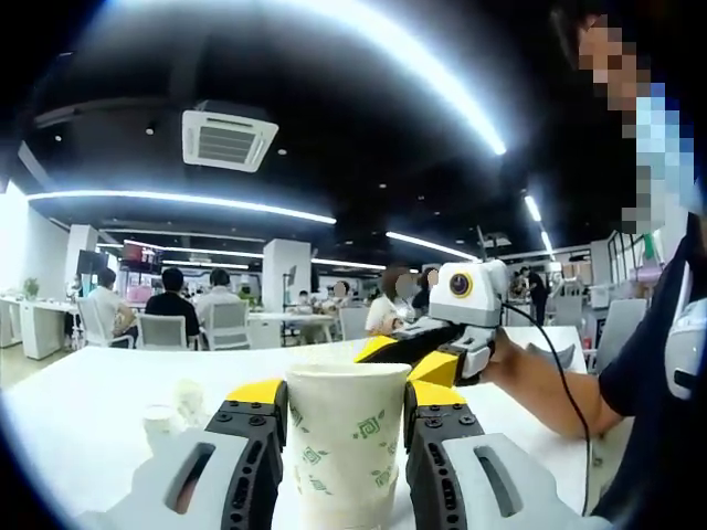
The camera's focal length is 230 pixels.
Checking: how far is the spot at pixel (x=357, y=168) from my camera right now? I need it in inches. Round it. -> 111 in
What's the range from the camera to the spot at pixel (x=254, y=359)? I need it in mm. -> 831 mm
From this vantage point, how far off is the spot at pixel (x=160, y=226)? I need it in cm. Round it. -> 423 cm
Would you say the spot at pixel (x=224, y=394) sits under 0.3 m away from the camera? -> No
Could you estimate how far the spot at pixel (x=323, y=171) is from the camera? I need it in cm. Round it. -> 287 cm
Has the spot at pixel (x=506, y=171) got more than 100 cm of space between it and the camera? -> Yes
